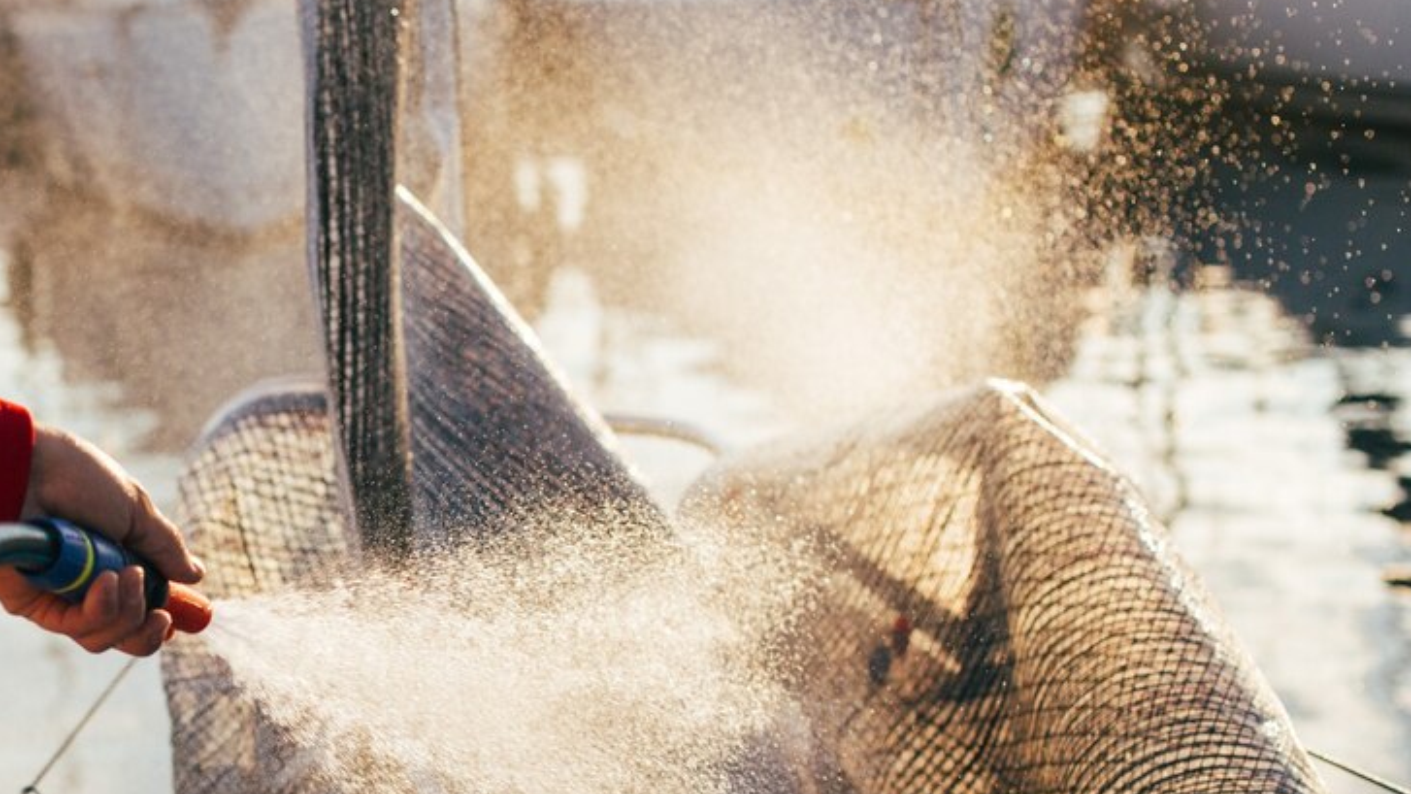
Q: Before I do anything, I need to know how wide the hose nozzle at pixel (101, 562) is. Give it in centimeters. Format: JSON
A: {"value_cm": 3.9}
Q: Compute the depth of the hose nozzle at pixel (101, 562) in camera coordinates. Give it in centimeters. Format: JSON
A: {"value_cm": 204.9}
